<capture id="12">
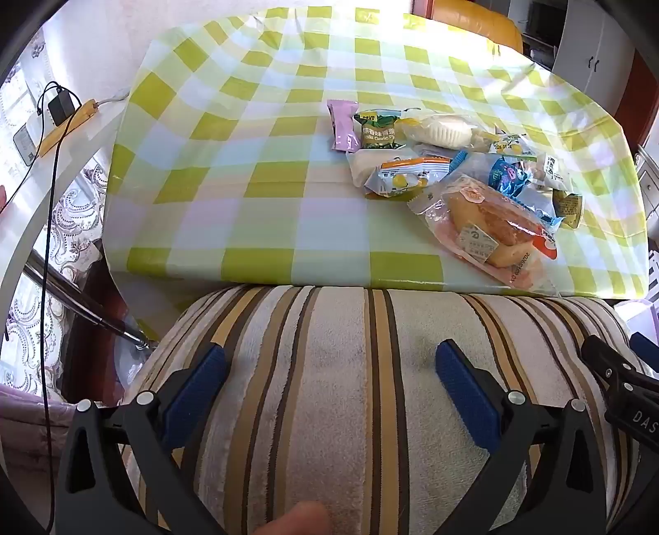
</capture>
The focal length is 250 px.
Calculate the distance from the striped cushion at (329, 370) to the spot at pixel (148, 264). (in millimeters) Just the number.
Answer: 191
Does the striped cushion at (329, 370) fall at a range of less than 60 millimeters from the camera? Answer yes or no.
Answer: no
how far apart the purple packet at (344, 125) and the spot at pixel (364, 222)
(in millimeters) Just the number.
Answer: 123
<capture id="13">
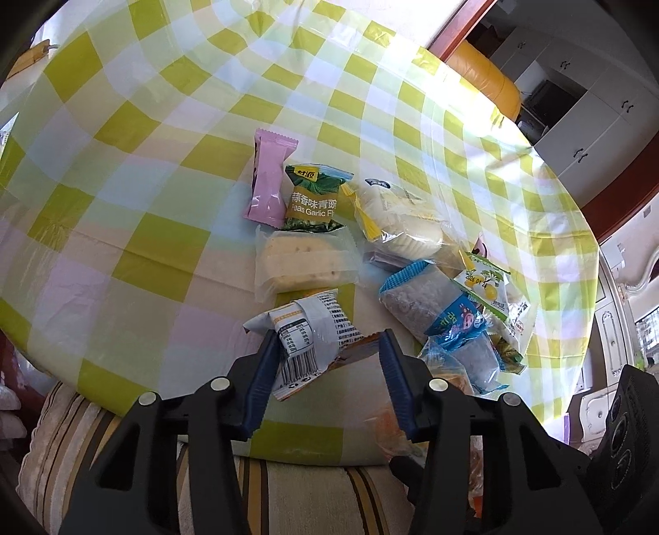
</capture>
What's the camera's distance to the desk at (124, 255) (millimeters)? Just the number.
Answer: 126
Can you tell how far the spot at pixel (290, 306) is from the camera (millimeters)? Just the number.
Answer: 121
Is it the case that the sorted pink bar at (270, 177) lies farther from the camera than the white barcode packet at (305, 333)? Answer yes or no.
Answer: yes
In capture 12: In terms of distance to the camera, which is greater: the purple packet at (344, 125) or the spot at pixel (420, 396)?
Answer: purple packet at (344, 125)
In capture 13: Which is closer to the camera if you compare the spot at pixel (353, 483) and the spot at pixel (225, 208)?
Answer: spot at pixel (353, 483)
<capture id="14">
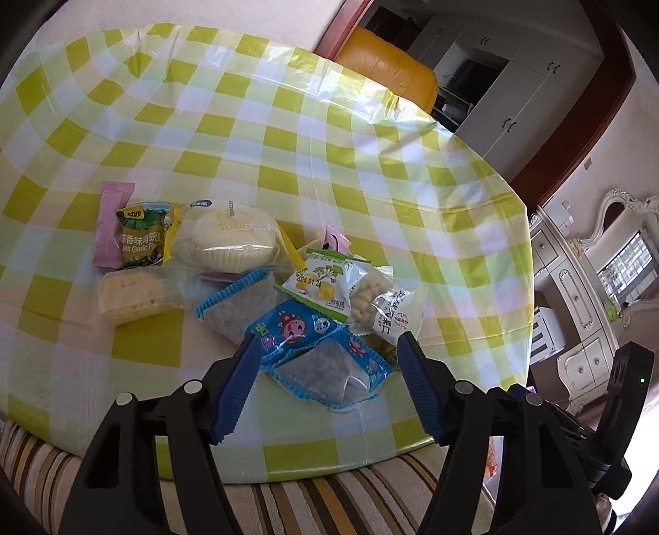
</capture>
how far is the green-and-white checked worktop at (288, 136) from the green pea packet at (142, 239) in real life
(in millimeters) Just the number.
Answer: 312
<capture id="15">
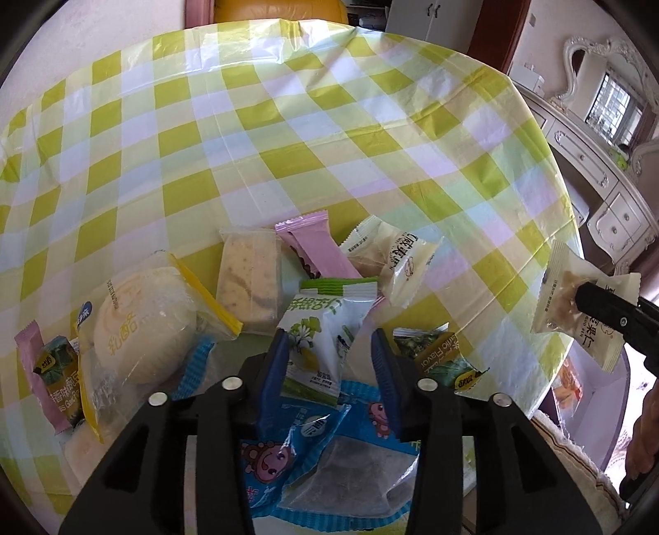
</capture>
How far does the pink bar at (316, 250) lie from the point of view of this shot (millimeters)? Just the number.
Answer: 159
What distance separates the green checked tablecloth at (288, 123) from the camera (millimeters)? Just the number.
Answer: 282
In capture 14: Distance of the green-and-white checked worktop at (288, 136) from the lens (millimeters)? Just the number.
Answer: 381
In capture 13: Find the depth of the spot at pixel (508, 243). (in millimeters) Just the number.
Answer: 365
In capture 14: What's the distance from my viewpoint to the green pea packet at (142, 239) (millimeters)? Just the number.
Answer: 160
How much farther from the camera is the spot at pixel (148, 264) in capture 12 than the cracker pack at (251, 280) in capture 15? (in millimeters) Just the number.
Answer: 37
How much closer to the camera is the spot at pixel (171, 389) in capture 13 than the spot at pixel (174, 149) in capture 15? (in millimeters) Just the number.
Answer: 126
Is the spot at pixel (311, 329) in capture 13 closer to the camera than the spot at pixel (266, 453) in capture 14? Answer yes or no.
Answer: yes
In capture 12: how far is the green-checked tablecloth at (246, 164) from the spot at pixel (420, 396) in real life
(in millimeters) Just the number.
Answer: 258
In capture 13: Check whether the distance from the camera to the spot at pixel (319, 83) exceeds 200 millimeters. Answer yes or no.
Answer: yes
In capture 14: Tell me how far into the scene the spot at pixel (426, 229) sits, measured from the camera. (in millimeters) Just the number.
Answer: 409
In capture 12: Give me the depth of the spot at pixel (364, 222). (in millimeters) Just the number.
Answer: 201
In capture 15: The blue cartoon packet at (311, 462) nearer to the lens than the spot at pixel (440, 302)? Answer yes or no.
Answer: yes
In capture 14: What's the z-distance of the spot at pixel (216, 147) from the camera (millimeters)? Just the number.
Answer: 304
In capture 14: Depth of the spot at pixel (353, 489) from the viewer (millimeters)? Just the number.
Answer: 135
